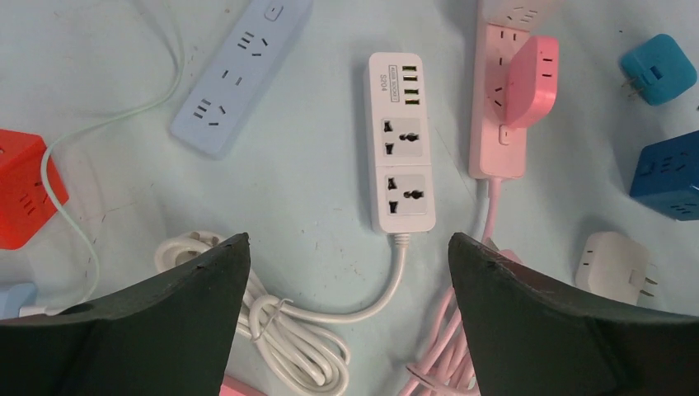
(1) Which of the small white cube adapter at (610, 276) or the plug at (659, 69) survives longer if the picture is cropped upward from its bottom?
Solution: the plug
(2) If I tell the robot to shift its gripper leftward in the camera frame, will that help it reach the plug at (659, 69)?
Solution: no
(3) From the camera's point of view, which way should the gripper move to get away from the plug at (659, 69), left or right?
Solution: left
